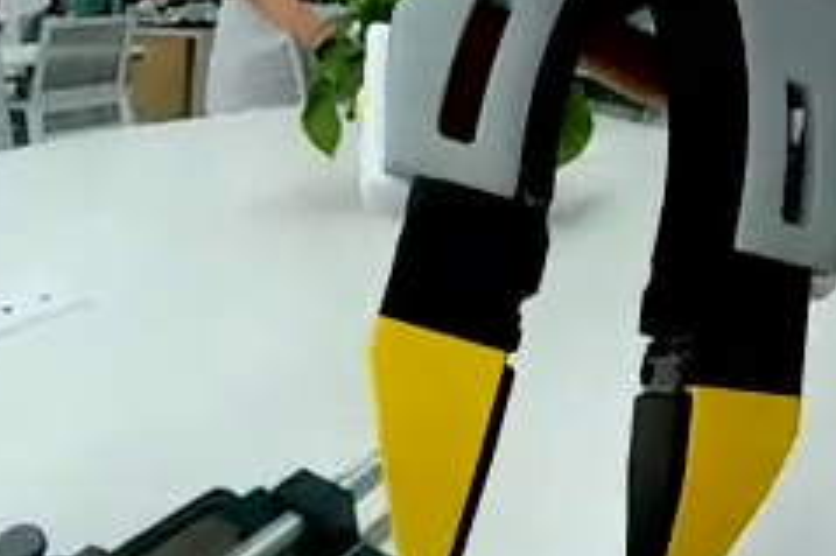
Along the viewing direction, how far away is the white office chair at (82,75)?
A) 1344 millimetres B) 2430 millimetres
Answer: B
